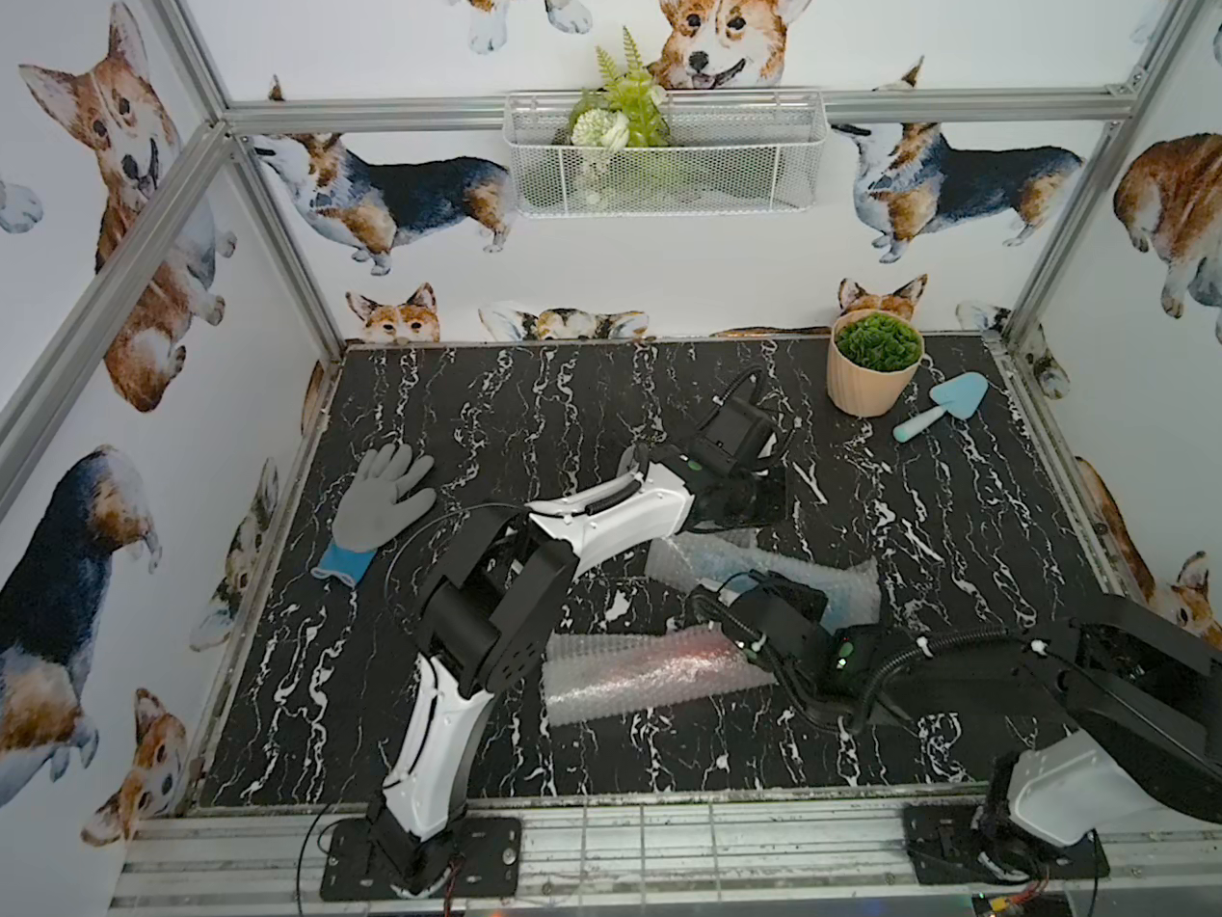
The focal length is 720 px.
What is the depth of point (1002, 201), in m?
1.09
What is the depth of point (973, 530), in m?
1.00
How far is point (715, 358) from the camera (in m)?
1.22
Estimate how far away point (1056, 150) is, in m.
1.02
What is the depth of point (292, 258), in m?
1.10
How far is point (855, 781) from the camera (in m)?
0.80
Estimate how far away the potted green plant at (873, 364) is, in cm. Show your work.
Physical size ≈ 12.9 cm
Edges: (828, 361), (918, 367)
Apparent size = √((918 - 828)² + (367 - 361)²) = 90 px
Distance from the camera = focal length × physical size / apparent size = 720 × 12.9 / 90 = 103.2 cm
